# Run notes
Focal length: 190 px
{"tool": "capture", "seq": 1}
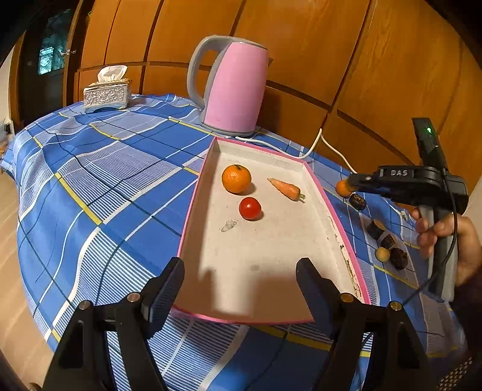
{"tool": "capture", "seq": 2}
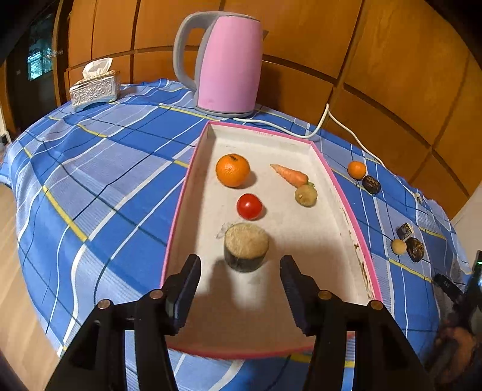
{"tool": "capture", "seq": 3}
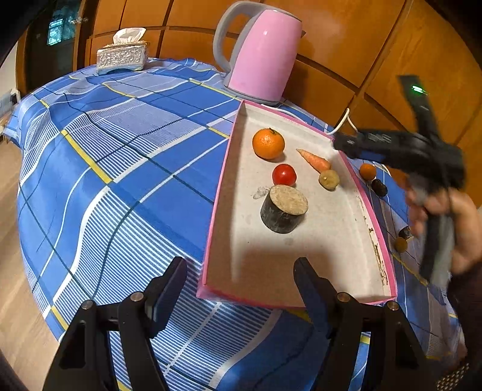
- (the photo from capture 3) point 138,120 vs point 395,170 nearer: Point 138,120
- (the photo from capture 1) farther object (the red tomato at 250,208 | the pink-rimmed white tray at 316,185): The pink-rimmed white tray
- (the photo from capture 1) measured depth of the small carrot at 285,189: 28 cm
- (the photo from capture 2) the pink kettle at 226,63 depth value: 27 cm
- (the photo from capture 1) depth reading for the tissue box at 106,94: 39 cm
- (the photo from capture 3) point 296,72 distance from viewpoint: 42 cm
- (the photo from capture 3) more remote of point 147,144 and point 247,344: Point 147,144
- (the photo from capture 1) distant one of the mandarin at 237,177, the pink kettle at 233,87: The pink kettle
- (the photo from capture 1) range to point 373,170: 49 cm
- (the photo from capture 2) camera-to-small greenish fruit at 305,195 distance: 21 cm
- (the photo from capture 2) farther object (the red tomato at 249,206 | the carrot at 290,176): The carrot
